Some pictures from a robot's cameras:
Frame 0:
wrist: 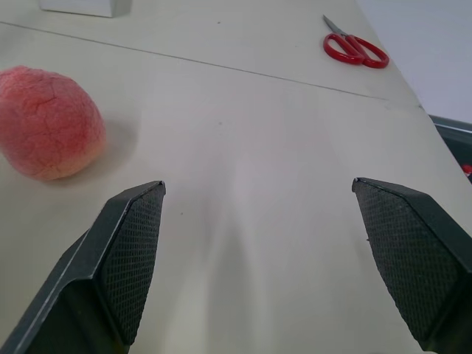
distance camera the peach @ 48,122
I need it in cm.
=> 15.4
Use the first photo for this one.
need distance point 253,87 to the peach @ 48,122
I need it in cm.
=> 18.0
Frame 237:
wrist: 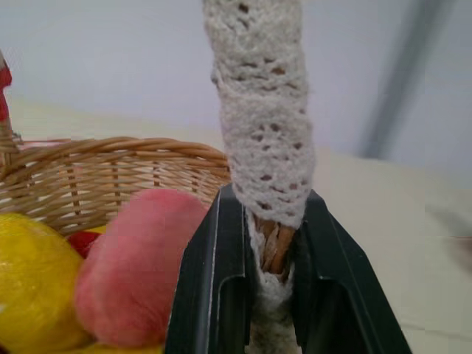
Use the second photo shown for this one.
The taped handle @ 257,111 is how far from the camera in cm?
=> 5.9
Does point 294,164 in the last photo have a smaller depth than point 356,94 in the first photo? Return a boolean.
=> True
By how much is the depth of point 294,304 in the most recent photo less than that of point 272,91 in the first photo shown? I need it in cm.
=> 21.2
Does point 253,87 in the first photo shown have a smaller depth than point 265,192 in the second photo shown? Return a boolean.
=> False
